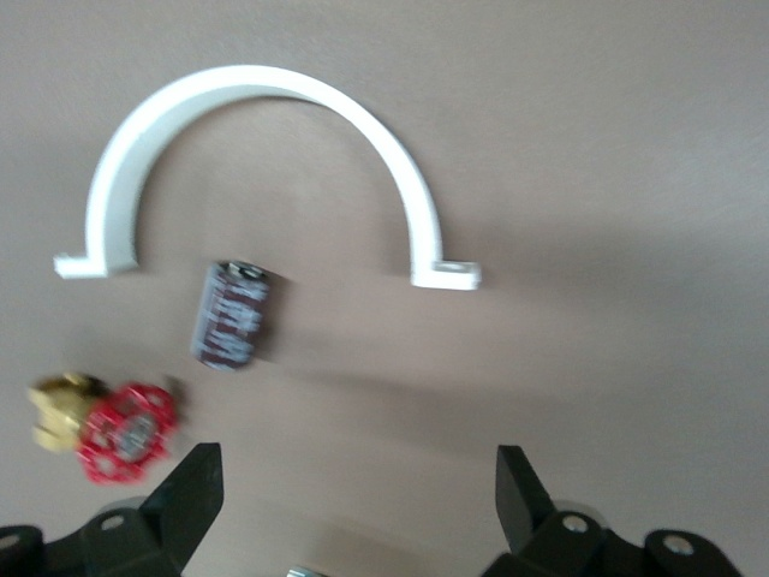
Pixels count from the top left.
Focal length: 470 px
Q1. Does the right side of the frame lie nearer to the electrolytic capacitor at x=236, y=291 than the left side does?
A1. no

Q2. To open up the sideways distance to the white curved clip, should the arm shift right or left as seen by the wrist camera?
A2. right

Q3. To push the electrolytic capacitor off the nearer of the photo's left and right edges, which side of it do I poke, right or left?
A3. right

